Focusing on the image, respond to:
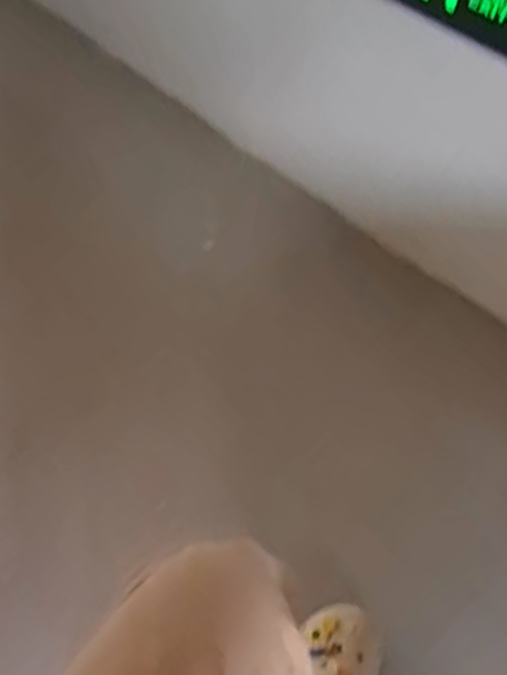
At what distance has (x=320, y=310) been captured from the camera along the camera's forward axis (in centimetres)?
128.7

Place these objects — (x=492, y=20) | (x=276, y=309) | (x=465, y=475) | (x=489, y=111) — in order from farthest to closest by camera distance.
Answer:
1. (x=276, y=309)
2. (x=465, y=475)
3. (x=489, y=111)
4. (x=492, y=20)

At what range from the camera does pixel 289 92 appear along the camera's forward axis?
1.165 meters

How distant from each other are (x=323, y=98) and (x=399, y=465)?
64.2 cm

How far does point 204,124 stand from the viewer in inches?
47.53

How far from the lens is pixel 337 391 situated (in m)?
1.297

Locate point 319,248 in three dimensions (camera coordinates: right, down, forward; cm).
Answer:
(11.7, -16.0, 125.3)

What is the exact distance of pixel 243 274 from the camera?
135.0cm

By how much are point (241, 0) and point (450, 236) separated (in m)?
0.505

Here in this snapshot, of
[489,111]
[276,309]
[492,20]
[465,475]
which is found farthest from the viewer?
[276,309]

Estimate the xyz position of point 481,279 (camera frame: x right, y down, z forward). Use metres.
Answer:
(0.382, -0.098, 1.187)

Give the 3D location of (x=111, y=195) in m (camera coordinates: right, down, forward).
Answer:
(-0.249, -0.249, 1.220)

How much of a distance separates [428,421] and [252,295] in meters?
0.390

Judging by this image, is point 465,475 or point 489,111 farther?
point 465,475

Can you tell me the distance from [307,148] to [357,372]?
415mm

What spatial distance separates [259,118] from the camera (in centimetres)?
122.5

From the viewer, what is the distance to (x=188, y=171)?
4.180ft

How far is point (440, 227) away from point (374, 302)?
174 mm

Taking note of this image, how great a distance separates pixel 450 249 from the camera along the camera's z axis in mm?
1181

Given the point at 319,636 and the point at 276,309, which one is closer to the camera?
the point at 319,636

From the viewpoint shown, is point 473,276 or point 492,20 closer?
point 492,20

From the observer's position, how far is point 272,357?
52.71 inches

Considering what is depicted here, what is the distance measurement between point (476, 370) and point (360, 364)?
0.197m
